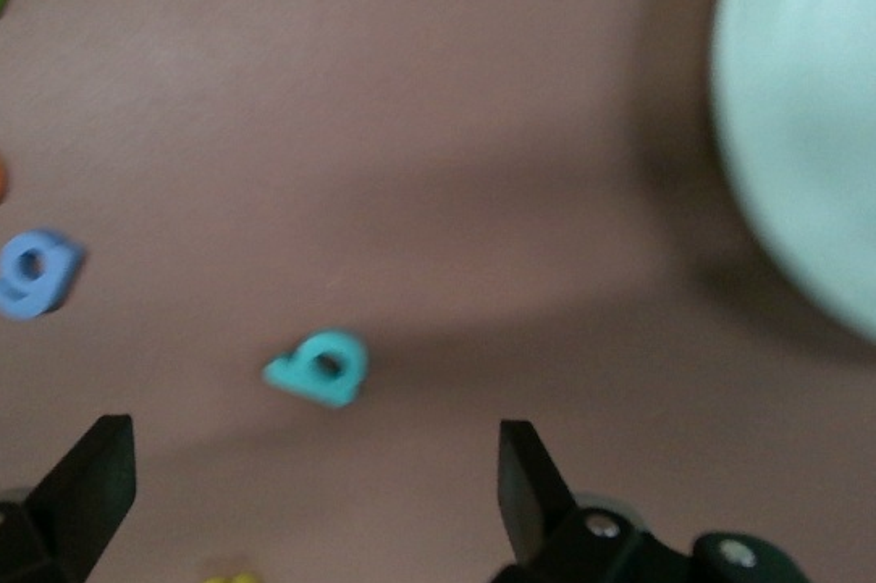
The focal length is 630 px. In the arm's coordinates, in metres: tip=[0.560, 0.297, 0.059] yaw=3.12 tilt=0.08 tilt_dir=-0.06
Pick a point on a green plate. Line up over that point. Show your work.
Green plate: pixel (795, 25)
Where the gripper would land: (344, 357)
Error right in the image ≈ 0.145 m
Error up in the image ≈ 0.110 m
Image right, in the arm's axes = (cos(yaw), sin(yaw)) = (cos(3.12), sin(3.12)) = (-1.000, 0.022)
Image up, in the arm's axes = (-sin(yaw), cos(yaw)) = (-0.022, -1.000)
Move = error right · image right + error up · image up = 0.145 · (-1.000, 0.022) + 0.110 · (-0.022, -1.000) = (-0.147, -0.107) m
New position = tip + move = (0.560, 0.297) + (-0.147, -0.107) = (0.413, 0.190) m
Length of the move = √((-0.147)² + (-0.107)²) = 0.182 m
Already lined up (within 0.02 m)? 0.182 ≥ 0.02, so no
